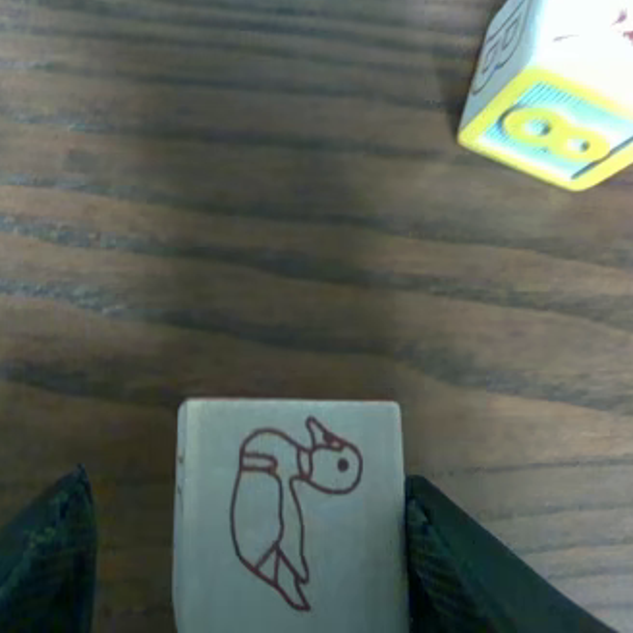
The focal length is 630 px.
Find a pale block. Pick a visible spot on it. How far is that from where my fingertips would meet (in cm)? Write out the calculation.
Where the fingertips would meet: pixel (237, 508), depth ≈ 9.5 cm
Pale block: pixel (288, 466), depth ≈ 8.0 cm
Ahead = object depth - fingertip depth = 8.0 - 9.5 = -1.5 cm
Right of the fingertips ≈ 0.7 cm
Down from the fingertips ≈ -1.1 cm
Total distance = sqrt(ahead^2 + right^2 + down^2) = sqrt((-1.5)^2 + 0.7^2 + (-1.1)^2) = 2.0 cm
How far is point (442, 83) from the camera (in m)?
0.14
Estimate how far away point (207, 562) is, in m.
0.08
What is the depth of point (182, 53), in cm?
12.9
